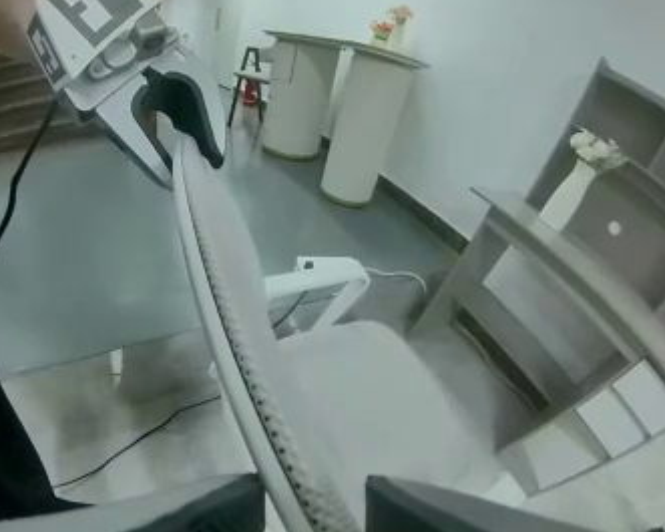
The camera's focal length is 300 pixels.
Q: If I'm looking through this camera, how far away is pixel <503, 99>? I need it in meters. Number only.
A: 1.252
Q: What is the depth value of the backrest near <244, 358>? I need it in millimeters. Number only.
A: 115
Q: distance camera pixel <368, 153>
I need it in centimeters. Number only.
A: 154.0
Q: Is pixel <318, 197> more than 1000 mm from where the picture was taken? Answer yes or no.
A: yes
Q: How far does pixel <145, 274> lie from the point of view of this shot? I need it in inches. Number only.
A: 36.5
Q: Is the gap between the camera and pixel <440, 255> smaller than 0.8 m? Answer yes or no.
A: no
